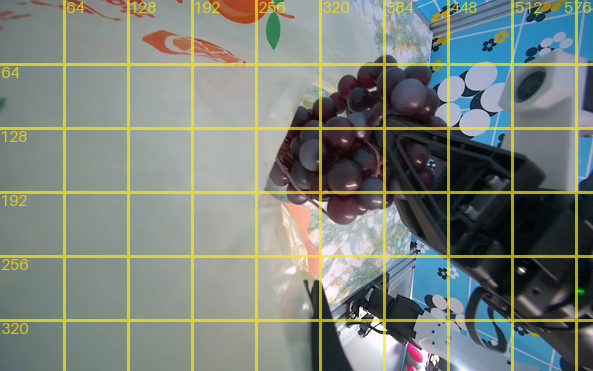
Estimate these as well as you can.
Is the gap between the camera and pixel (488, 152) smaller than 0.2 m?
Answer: yes
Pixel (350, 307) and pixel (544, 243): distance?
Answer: About 0.517 m.
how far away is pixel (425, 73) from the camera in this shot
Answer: It's 0.132 m away.
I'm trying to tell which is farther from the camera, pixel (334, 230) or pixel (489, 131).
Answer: I'd go with pixel (489, 131).
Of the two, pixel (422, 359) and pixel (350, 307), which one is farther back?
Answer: Pixel (422, 359), I'd say.
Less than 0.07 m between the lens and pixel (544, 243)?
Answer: no
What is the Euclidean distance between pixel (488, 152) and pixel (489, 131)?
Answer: They're about 0.673 m apart.
